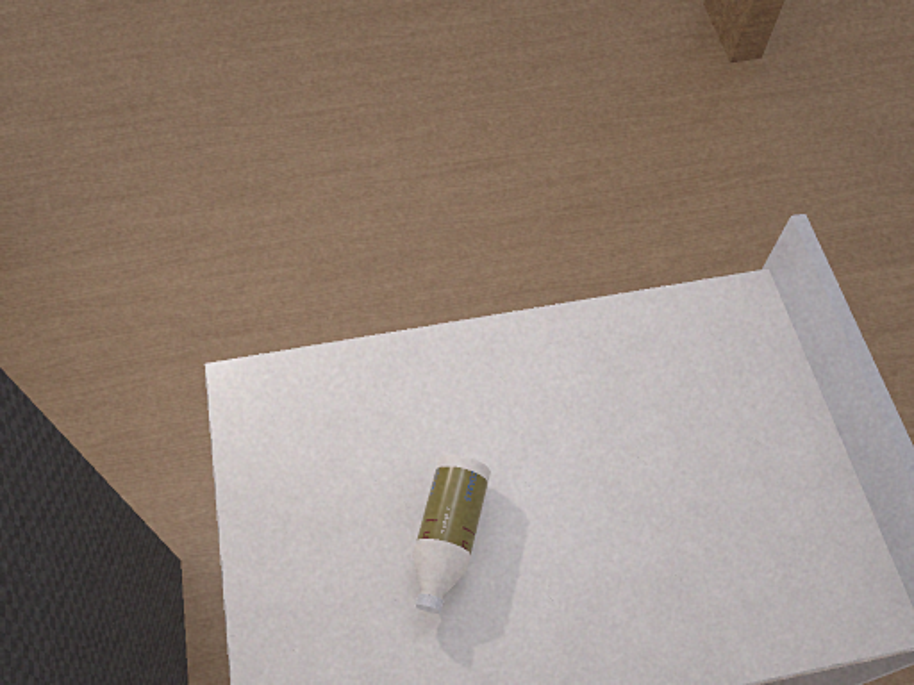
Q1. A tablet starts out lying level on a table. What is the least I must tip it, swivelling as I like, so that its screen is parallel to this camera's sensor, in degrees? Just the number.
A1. 28

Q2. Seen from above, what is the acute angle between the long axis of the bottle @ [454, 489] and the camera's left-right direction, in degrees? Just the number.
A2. 76

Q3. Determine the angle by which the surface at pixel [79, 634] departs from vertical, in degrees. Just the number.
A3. 0

